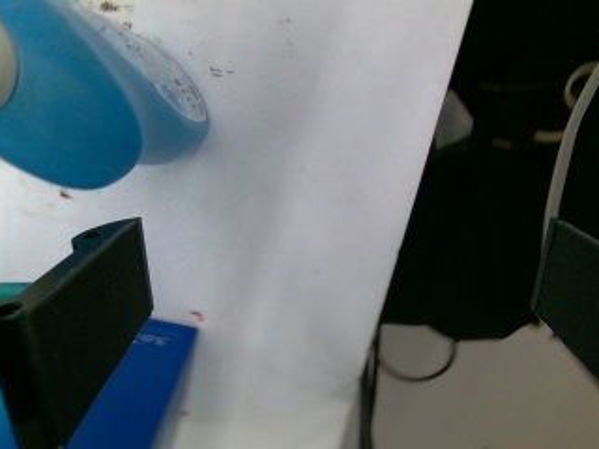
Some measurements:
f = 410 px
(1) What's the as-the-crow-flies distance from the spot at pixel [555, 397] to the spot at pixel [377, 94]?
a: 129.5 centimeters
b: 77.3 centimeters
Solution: a
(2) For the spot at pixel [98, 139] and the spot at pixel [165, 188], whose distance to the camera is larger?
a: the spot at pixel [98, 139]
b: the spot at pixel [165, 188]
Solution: b
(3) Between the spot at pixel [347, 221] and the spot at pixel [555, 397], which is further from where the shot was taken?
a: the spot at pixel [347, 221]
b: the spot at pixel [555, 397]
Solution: b
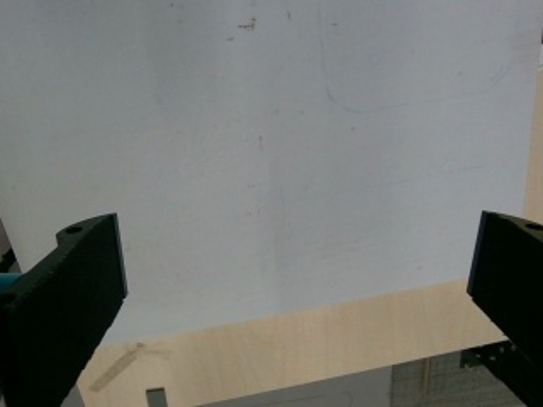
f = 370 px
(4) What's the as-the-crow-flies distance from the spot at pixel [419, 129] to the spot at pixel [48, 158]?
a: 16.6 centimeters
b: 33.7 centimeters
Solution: b
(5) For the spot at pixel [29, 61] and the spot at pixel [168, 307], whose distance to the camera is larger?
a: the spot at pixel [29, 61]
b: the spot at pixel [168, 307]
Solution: b
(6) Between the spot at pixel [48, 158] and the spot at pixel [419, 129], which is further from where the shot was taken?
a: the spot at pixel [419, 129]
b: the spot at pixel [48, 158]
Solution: a
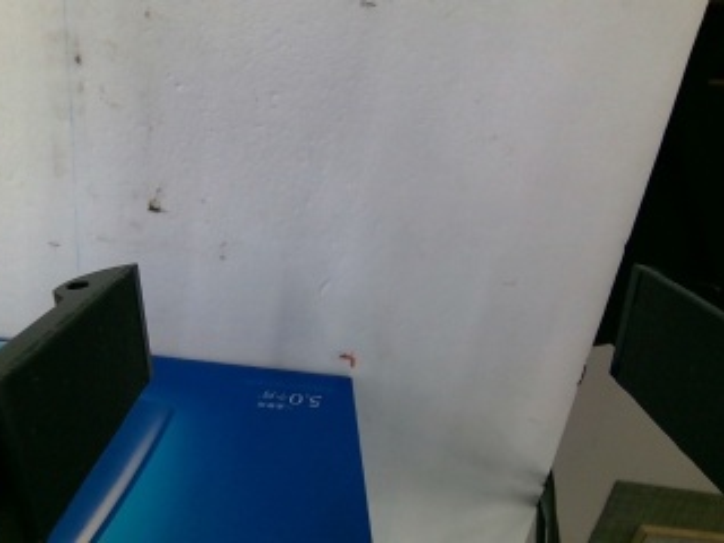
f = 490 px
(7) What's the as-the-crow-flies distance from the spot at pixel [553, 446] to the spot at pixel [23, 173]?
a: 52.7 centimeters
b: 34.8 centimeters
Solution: b
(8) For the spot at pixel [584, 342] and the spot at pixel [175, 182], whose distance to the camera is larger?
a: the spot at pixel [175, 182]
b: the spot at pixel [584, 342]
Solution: b
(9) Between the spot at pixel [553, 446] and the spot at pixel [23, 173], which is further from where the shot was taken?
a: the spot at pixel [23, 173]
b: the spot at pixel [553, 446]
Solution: b
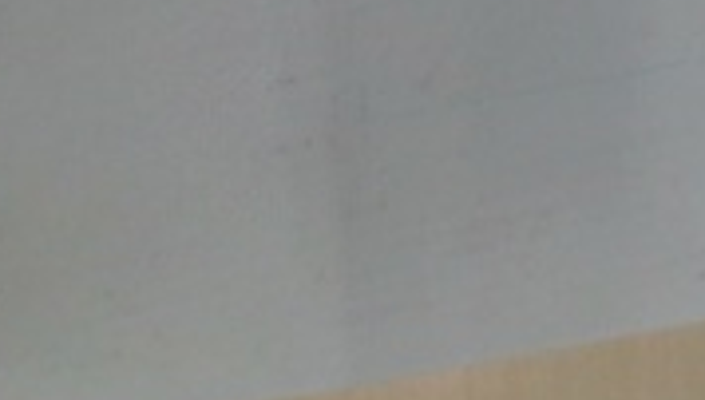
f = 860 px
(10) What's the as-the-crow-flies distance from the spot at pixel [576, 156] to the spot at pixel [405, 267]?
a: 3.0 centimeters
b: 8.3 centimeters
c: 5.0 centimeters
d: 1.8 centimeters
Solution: b
